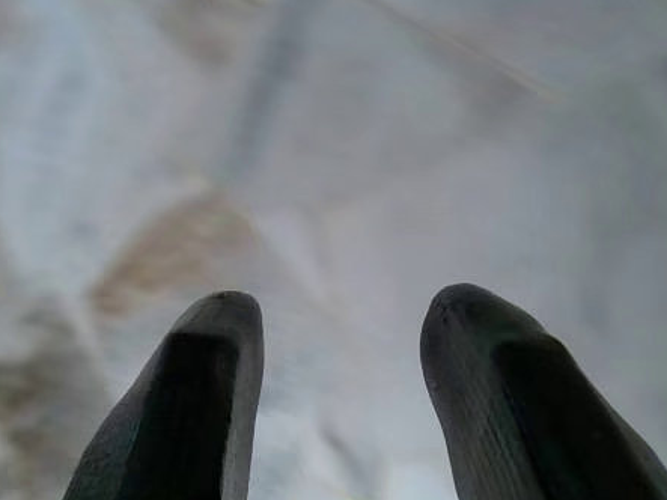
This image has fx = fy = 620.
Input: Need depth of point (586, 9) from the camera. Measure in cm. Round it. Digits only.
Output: 88
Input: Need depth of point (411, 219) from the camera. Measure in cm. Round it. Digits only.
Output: 82
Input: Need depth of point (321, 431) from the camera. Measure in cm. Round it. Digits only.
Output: 75
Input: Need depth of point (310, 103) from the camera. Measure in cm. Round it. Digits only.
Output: 87
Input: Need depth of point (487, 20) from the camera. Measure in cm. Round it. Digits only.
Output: 86
